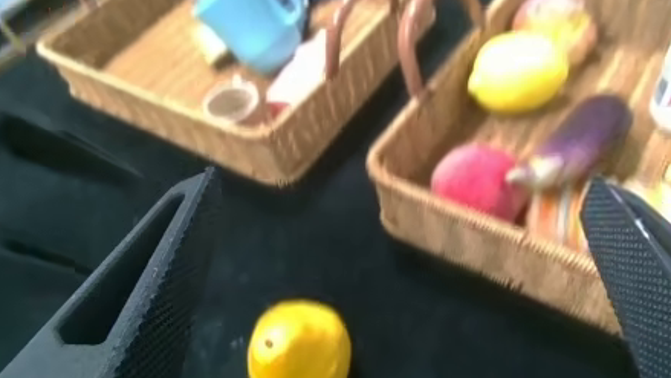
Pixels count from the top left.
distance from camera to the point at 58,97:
68.4 cm
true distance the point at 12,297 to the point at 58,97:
31.6 cm
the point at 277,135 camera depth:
44.0 cm
